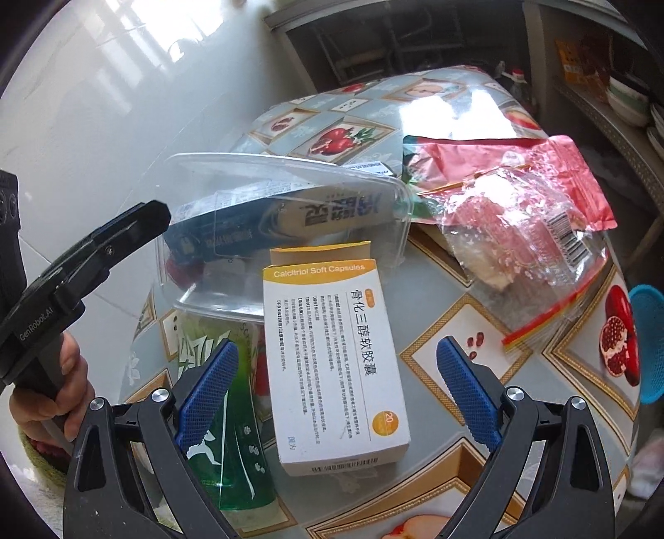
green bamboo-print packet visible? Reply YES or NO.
YES
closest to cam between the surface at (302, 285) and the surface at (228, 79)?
surface at (302, 285)
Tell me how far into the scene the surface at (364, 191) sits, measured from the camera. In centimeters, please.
18.8
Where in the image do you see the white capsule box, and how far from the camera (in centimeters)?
(332, 365), 12.2 cm
